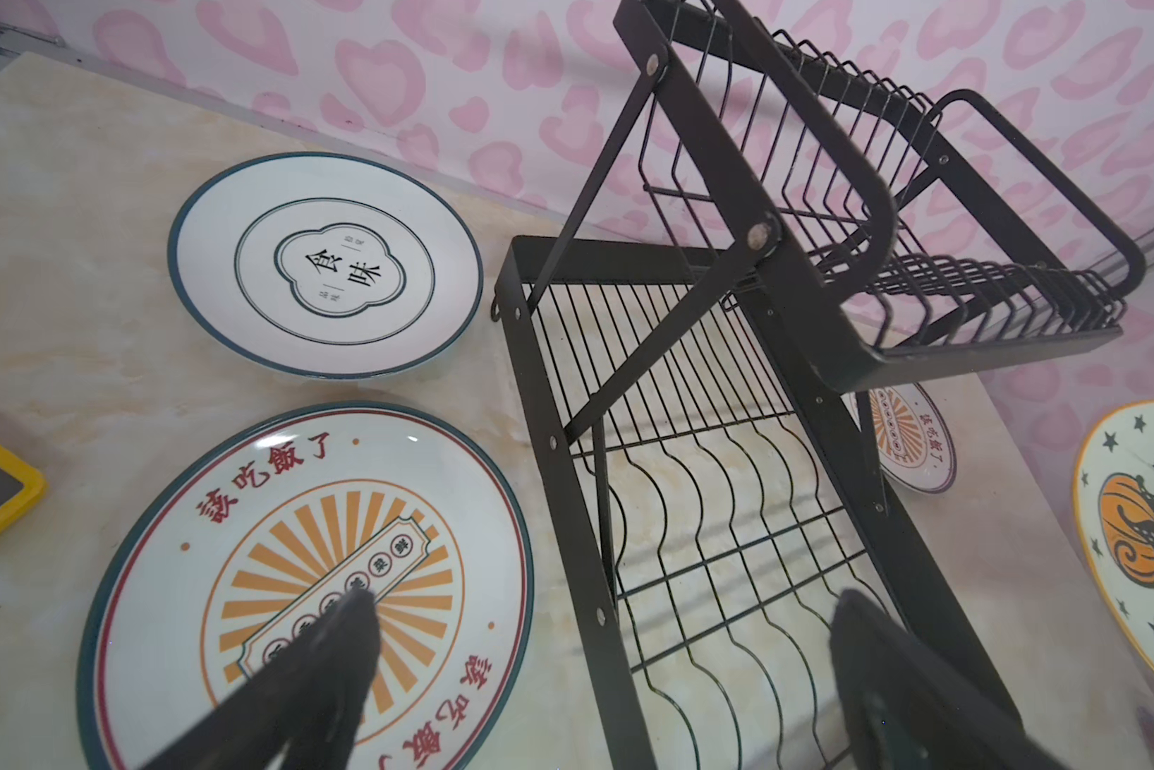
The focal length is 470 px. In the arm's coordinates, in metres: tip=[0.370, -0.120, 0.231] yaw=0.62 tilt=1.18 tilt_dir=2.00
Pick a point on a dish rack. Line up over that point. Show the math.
Dish rack: at (704, 600)
Spot straight below the gripper: (422, 701)
Offset right in the image ≈ 0.180 m
Offset up in the image ≈ 0.057 m
Image right, in the arm's axes = (cos(yaw), sin(yaw)) = (cos(0.62), sin(0.62)) = (0.814, 0.581)
Image up, in the arm's axes = (-sin(yaw), cos(yaw)) = (-0.581, 0.814)
Move = offset right × image right + offset up × image up = 0.180 × (0.814, 0.581) + 0.057 × (-0.581, 0.814) = (0.113, 0.151) m
Goal = tip + move = (0.370, -0.120) + (0.113, 0.151) = (0.483, 0.031) m
Length of the move = √(0.113² + 0.151²) = 0.189 m
Lined up before moving (within 0.02 m)? 0.189 ≥ 0.02, so no
